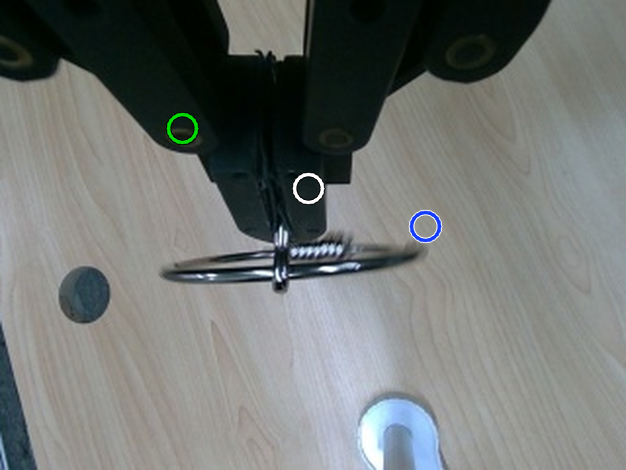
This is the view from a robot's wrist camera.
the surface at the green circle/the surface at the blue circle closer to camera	The surface at the green circle
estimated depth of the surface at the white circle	3.3 in
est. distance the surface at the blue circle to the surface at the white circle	10.2 in
